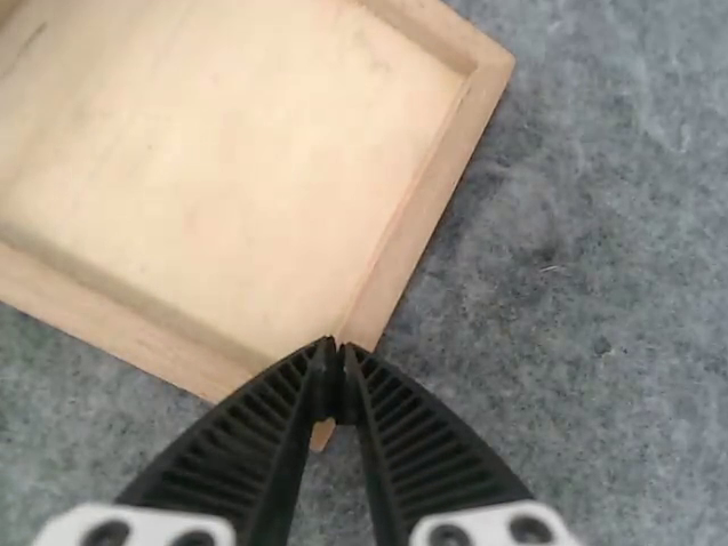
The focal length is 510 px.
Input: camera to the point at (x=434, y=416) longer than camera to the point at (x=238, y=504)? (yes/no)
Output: yes
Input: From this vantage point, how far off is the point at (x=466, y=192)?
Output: ~6.0 inches
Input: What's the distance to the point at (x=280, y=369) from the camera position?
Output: ~4.3 inches
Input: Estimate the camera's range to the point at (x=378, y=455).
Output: ~3.5 inches
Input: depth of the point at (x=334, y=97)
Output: ~5.7 inches
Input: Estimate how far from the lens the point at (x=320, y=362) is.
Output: ~4.4 inches
